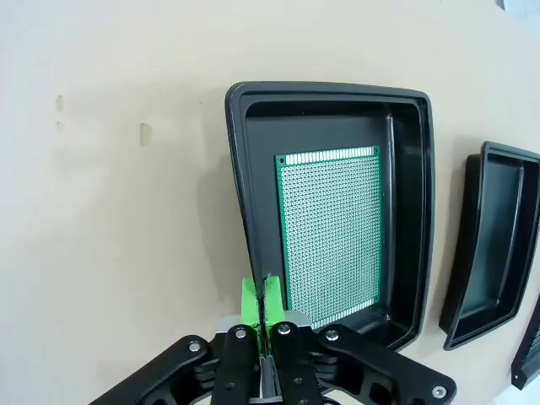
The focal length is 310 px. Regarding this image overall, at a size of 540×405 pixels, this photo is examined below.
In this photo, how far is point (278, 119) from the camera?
0.507ft

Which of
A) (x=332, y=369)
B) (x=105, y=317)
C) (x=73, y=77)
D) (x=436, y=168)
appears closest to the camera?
(x=332, y=369)

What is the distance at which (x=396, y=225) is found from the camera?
0.200 meters

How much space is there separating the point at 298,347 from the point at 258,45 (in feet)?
0.528

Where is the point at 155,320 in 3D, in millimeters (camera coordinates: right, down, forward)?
(-73, 74, 179)

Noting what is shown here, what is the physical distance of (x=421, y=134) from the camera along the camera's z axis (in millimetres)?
171

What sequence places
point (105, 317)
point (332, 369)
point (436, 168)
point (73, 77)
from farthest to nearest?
point (436, 168) → point (105, 317) → point (73, 77) → point (332, 369)

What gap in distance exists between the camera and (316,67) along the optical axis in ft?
0.580

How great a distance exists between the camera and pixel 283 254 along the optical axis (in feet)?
0.552

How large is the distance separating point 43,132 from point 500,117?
0.377 meters

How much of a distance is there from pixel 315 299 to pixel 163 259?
0.097 metres

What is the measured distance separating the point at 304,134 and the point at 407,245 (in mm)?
108

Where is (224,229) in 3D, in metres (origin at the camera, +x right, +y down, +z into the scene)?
(-0.027, 0.014, 0.180)

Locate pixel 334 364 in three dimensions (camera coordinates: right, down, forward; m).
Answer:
(0.022, 0.054, 0.093)

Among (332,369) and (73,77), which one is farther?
(73,77)

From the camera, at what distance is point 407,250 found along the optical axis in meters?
0.197

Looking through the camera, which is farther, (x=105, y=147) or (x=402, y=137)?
(x=402, y=137)

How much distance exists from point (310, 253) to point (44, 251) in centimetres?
16.6

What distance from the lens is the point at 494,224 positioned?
24.8cm

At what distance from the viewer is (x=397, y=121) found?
0.182 meters

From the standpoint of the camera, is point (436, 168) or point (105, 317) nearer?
point (105, 317)

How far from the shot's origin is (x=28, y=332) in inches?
6.10

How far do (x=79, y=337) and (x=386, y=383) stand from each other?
0.191 m
